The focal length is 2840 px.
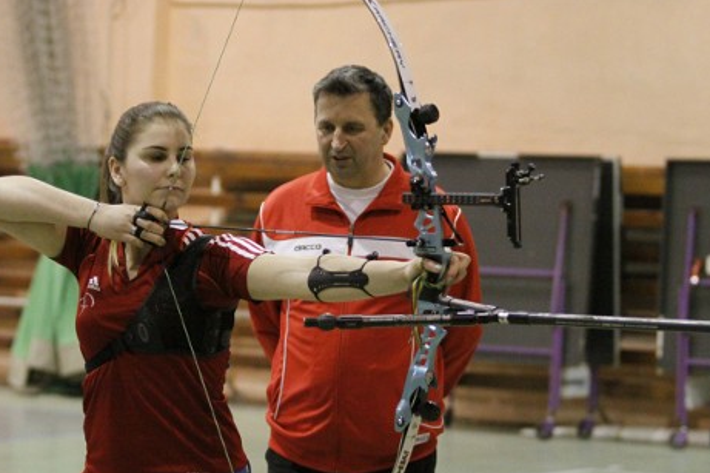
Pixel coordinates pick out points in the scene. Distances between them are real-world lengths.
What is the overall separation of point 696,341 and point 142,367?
10.7 metres

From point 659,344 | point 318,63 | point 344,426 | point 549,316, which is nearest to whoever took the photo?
point 549,316

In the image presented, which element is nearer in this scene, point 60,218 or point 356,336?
point 60,218

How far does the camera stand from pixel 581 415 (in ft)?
53.3

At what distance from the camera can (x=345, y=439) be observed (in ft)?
18.8

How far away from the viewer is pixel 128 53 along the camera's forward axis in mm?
18702

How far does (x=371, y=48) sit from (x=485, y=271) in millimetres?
2530

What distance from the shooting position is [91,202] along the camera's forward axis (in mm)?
4688

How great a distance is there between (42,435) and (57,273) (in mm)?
3681

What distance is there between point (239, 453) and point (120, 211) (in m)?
0.48

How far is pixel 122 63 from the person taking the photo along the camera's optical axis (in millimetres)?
18718

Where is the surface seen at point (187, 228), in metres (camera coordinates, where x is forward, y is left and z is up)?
(4.69, 0.28, 0.01)

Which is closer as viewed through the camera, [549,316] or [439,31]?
[549,316]

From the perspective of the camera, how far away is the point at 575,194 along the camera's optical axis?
51.1ft

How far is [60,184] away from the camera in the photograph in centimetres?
1771

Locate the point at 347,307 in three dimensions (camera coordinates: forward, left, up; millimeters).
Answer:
(5877, 16, -147)

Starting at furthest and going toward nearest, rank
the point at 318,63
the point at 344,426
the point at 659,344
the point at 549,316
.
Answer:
the point at 318,63, the point at 659,344, the point at 344,426, the point at 549,316

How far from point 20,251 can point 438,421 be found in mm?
13832

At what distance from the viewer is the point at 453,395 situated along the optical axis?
654 inches

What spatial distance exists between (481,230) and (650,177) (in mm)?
1116

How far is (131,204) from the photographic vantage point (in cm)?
474

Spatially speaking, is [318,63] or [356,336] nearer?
[356,336]

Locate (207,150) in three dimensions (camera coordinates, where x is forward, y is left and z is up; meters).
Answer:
(18.26, 0.95, 0.55)
